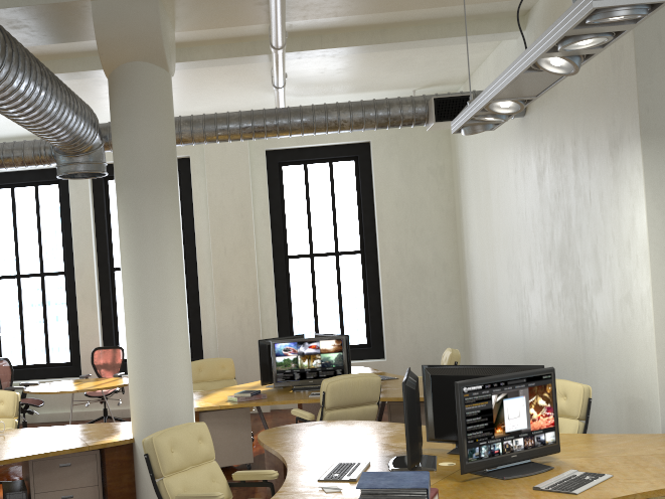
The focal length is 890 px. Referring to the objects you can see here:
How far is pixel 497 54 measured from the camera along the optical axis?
1072 cm

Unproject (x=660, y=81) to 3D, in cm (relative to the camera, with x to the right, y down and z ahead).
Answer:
(231, -119, 685)

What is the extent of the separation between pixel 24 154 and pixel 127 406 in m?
4.89

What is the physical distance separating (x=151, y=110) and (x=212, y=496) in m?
3.22

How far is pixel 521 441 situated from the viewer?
5.26 metres

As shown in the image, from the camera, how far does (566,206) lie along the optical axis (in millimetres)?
8557

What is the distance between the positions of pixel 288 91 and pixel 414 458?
763 cm

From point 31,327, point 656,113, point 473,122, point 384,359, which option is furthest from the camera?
point 31,327

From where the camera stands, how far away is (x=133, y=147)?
6909 mm

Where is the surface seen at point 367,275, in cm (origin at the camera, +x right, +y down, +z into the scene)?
(51, 40, 1381)

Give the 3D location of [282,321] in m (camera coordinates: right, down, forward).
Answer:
(-0.78, 1.11, 13.71)

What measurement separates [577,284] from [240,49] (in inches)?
160

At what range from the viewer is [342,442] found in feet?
20.9

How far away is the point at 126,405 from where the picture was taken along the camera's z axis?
43.8 feet

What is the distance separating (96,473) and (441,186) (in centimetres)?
808

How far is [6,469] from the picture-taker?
9.63 metres

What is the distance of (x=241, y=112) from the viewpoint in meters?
9.55

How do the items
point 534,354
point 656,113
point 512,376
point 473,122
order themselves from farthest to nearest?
1. point 534,354
2. point 656,113
3. point 473,122
4. point 512,376

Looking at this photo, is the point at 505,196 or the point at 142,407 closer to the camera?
the point at 142,407

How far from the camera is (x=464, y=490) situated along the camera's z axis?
480 centimetres

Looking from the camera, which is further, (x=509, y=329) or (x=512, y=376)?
(x=509, y=329)

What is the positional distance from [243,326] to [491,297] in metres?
3.68
